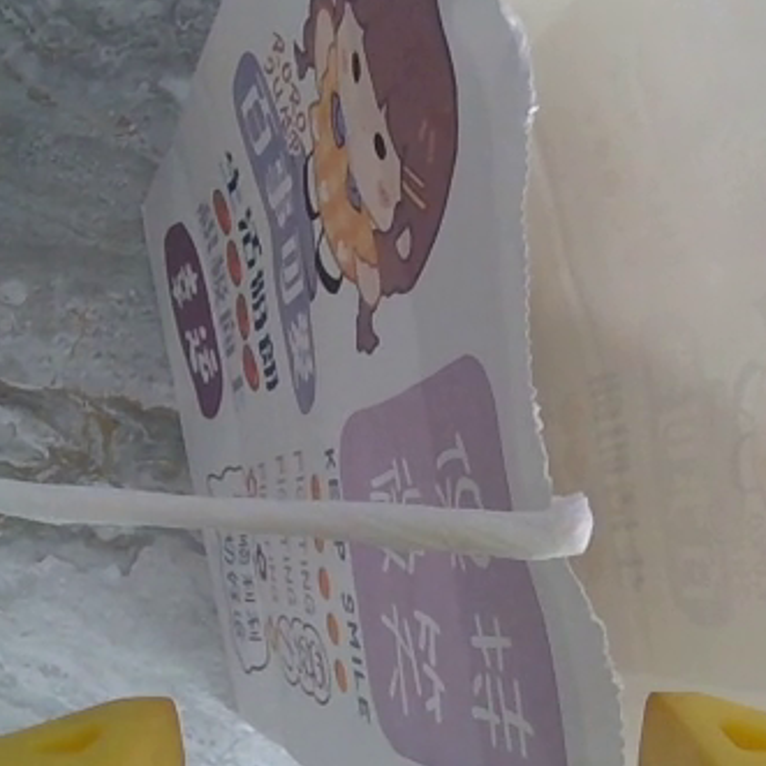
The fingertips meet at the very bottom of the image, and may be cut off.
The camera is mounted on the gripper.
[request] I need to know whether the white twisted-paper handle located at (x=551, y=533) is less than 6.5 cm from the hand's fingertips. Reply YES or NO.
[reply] YES
